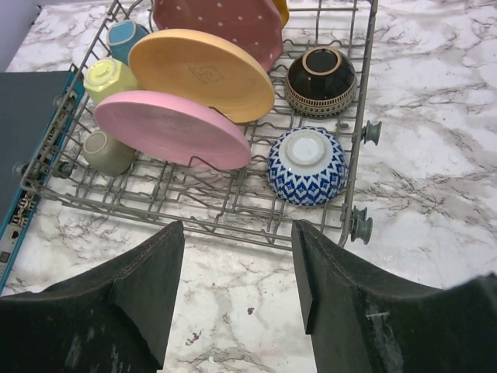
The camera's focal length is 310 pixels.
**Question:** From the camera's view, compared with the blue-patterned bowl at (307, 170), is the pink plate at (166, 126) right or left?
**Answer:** left

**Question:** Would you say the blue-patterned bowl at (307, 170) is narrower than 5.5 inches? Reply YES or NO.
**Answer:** YES.

